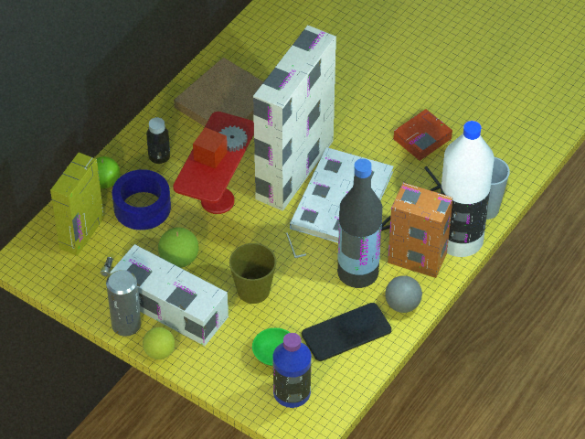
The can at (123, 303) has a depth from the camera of 3.31 meters.
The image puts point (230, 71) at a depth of 3.76 meters.
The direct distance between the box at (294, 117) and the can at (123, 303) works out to 0.46 meters.
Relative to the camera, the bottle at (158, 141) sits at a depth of 3.59 meters.
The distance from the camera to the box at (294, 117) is 3.42 meters.
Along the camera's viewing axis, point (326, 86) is 3.52 meters out.
